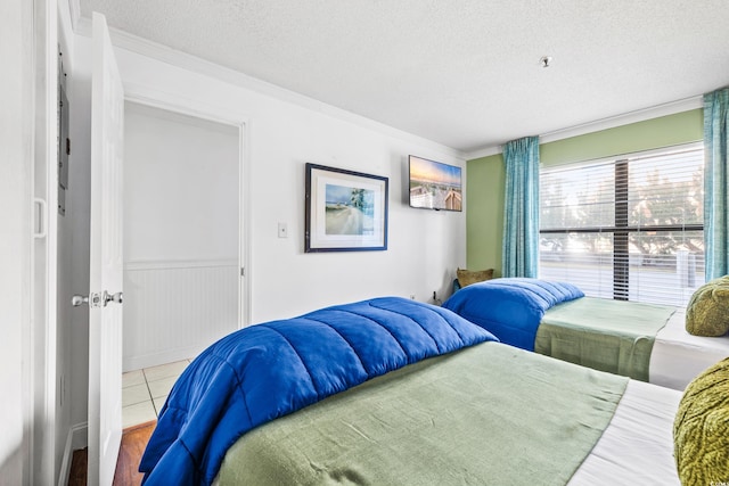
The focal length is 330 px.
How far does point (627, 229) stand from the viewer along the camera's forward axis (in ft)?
10.5

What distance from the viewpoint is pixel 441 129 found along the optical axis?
3518mm

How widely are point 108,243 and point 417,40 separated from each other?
198cm

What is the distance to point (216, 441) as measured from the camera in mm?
883

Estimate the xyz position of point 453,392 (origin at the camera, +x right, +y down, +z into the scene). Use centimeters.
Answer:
(30, 50, 111)

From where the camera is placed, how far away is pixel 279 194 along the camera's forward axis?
8.56ft

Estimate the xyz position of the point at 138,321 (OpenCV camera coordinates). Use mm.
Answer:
(-2015, 700, 2920)

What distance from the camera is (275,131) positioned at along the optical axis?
8.50 ft

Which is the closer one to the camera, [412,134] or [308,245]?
[308,245]

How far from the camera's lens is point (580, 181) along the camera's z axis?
3.50m

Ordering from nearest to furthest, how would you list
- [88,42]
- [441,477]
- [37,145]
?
[441,477] → [37,145] → [88,42]

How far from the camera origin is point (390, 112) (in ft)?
10.0

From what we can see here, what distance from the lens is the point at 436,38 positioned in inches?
76.3

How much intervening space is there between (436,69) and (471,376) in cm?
203

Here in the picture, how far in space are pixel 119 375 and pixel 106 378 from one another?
0.44m

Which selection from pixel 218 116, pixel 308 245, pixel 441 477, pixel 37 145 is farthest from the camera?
pixel 308 245

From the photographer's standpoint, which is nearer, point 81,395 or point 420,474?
point 420,474

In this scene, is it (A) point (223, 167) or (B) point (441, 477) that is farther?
(A) point (223, 167)

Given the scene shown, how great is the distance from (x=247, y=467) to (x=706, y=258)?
3.64 metres

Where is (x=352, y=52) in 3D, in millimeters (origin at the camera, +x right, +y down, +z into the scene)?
(-77, -1220, 2102)

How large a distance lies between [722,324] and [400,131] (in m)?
2.87

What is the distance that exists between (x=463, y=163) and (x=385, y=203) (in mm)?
1656

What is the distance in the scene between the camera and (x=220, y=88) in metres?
2.32
